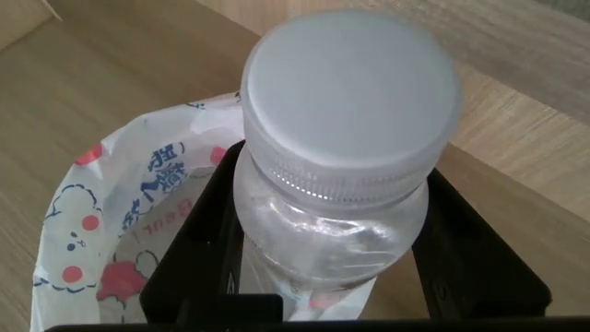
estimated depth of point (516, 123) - 26.3 cm
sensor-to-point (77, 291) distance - 20.2 cm
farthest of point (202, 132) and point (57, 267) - point (202, 132)
